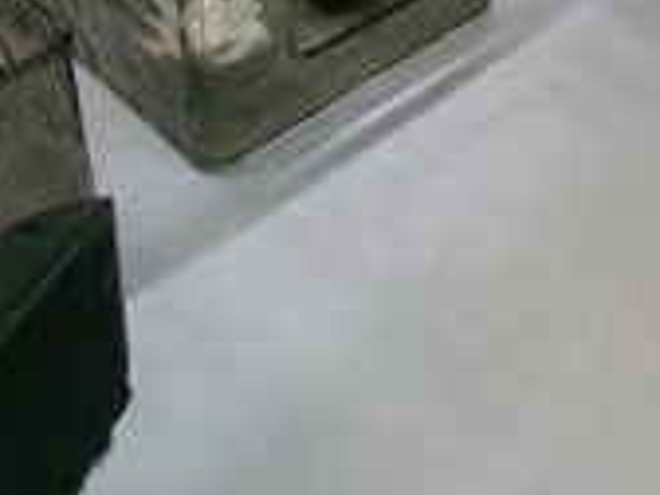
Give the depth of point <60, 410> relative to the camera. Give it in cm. 8.2 cm
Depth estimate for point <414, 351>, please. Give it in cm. 24.8 cm
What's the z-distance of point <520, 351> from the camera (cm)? 24.9 cm
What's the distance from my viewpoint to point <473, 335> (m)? 0.252 m
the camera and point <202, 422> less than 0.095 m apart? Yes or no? No
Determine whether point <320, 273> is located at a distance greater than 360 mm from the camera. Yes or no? No
